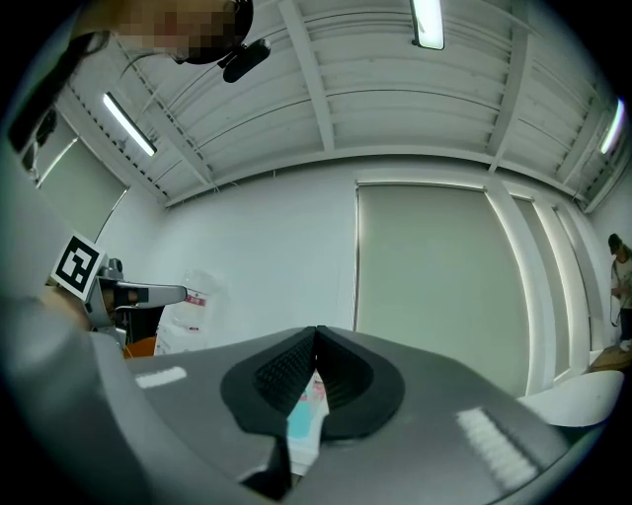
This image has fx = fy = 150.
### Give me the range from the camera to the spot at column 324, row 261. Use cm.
approx. 101.1 centimetres

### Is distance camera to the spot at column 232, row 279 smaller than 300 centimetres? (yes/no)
yes

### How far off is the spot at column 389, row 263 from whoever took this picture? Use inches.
approx. 41.2 inches

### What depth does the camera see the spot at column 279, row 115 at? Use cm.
approx. 119.2 centimetres

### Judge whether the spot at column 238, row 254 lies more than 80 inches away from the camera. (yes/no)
no

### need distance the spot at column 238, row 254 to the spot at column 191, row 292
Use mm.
approx. 500 millimetres

